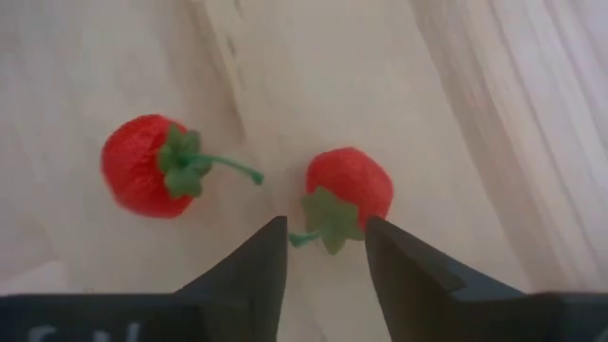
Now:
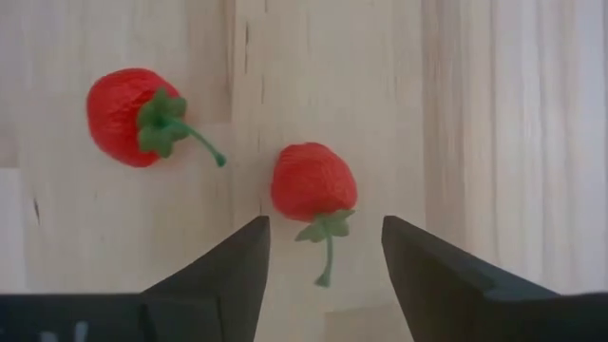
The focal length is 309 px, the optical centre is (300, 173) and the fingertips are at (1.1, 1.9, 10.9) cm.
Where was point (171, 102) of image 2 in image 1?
[185, 138]
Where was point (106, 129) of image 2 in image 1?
[132, 186]
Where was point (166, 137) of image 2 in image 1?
[192, 174]
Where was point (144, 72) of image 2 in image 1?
[149, 117]
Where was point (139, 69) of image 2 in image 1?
[143, 117]
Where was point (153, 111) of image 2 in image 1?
[171, 153]
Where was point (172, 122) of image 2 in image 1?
[193, 157]
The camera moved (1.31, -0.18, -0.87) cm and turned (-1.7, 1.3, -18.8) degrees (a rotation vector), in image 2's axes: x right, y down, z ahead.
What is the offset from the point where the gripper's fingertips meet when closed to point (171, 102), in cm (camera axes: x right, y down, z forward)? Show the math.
Match in image 1: (185, 138)
Lens distortion: small
Corrected for the turn = (185, 138) rotated by (1.7, -1.3, 18.8) degrees = (196, 92)
Shift in x = 196 - 171 = 25 px
Pixels from centre = 196 - 300 = -104 px
Depth = (focal length * move right - pixels from centre * move ahead) / shift = (309 * 1.31 - (-104) * (-0.87)) / 25 = (404.79 - 90.48) / 25 = 314.31 / 25 = 12.6 cm
Right of the camera = (x - centre x) * depth / focal length = (171 - 300) * 12.6 / 309 = -5.3 cm
Down from the camera = (y - centre y) * depth / focal length = (102 - 173) * 12.6 / 309 = -2.9 cm
From the fingertips = (right, down, depth) - fingertips = (-5.3, -2.9, 12.6) - (1.1, 1.9, 10.9) = (-6.4, -4.8, 1.7) cm
Between the fingers? no
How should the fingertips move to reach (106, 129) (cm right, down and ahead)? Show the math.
Match in image 1: (132, 186)
Lens distortion: small
Corrected for the turn = (132, 186) rotated by (1.7, -1.3, 18.8) degrees = (129, 120)
Shift in x = 129 - 106 = 23 px
Pixels from centre = 129 - 300 = -171 px
Depth = (focal length * move right - pixels from centre * move ahead) / shift = (309 * 1.31 - (-171) * (-0.87)) / 23 = (404.79 - 148.77) / 23 = 256.02 / 23 = 11.1 cm
Right of the camera = (x - centre x) * depth / focal length = (106 - 300) * 11.1 / 309 = -7.0 cm
Down from the camera = (y - centre y) * depth / focal length = (129 - 173) * 11.1 / 309 = -1.6 cm
From the fingertips = (right, down, depth) - fingertips = (-7.0, -1.6, 11.1) - (1.1, 1.9, 10.9) = (-8.1, -3.5, 0.2) cm
Between the fingers? no
